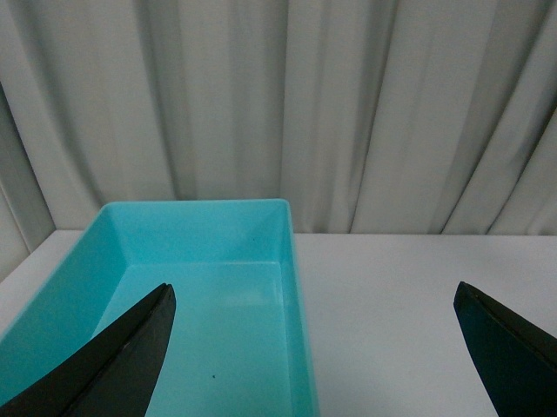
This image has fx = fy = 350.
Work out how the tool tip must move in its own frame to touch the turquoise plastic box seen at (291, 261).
0.5 cm to the right; 16.2 cm down; 22.1 cm forward
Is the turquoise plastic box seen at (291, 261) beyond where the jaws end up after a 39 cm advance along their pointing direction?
no
